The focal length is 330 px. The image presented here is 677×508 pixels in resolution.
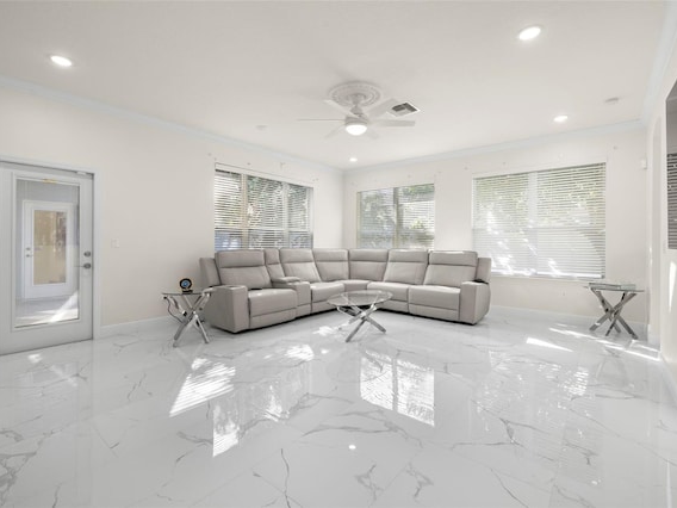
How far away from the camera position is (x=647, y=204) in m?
4.14

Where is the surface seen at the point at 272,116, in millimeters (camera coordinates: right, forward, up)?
(-828, 4137, 1723)

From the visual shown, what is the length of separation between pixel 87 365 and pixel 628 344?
5.55 meters

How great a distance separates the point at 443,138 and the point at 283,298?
3.35m

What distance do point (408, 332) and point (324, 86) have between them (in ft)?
9.75

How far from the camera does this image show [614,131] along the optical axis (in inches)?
173

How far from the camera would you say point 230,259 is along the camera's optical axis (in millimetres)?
4699

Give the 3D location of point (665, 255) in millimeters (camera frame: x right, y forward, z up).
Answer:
(2850, 2879, -15)

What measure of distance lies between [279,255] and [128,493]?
4224 millimetres

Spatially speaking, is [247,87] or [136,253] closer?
[247,87]

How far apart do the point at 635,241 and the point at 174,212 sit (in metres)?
6.13

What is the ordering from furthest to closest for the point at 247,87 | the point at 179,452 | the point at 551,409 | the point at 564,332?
the point at 564,332 → the point at 247,87 → the point at 551,409 → the point at 179,452

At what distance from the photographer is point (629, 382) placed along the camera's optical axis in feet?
8.65

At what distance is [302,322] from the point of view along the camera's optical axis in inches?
186

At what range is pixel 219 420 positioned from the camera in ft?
6.69

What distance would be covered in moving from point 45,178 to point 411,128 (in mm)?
4363

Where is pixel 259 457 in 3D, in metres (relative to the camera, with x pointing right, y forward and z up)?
(-0.40, 1.67, -1.03)

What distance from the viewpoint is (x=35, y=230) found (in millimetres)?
3490

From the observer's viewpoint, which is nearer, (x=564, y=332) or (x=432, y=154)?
(x=564, y=332)

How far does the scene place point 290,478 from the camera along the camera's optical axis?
152 centimetres

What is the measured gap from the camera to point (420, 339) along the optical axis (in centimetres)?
385

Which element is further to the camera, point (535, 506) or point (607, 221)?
point (607, 221)

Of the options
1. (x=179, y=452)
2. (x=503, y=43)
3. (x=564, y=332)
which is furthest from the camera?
(x=564, y=332)
